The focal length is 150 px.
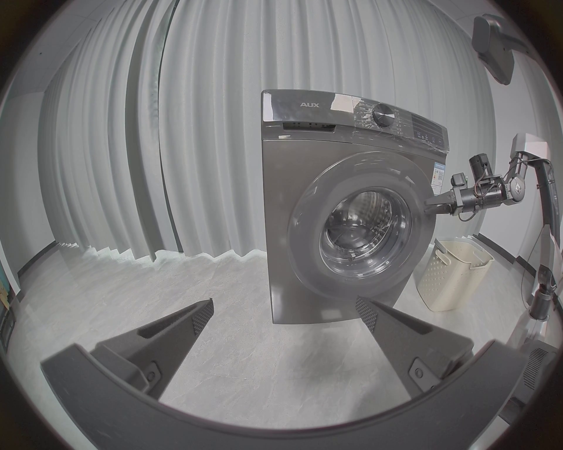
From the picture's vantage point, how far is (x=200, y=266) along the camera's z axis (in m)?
0.99

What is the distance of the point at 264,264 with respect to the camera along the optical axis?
3.408 feet

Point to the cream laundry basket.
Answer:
(454, 275)

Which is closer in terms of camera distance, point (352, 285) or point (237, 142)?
point (352, 285)

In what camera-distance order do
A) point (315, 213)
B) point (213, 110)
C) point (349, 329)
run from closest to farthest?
point (315, 213)
point (349, 329)
point (213, 110)

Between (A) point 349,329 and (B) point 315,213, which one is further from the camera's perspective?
(A) point 349,329

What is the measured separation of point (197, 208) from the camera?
0.95 m

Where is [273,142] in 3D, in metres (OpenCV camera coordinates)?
(-0.018, -0.191, 0.325)

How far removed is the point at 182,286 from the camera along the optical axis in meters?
0.81

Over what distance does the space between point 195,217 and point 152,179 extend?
408 millimetres

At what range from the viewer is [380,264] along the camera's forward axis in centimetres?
47.8

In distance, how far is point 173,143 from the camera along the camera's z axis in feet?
2.51

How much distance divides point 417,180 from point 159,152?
1271 millimetres

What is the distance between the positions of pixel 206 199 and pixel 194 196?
3.55 inches

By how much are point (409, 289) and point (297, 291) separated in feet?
2.58

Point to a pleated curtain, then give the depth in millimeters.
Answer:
(205, 146), 811 millimeters

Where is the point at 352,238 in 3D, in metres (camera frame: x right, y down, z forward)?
(0.277, 0.052, 0.559)

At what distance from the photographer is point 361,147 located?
32.1 cm

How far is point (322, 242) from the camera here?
41.4 cm
